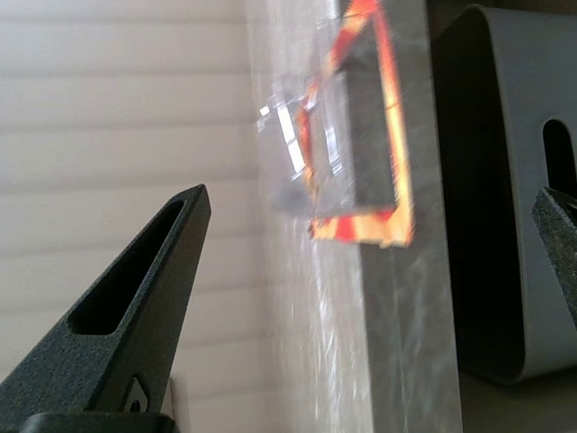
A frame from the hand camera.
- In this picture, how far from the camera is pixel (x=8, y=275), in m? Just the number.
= 0.617
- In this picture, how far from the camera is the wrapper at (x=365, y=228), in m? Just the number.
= 0.176
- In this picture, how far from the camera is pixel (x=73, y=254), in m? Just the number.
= 0.626
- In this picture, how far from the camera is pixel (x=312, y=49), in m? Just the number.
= 0.218
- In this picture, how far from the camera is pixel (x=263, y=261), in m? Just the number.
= 0.665
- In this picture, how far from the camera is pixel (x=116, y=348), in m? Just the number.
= 0.079
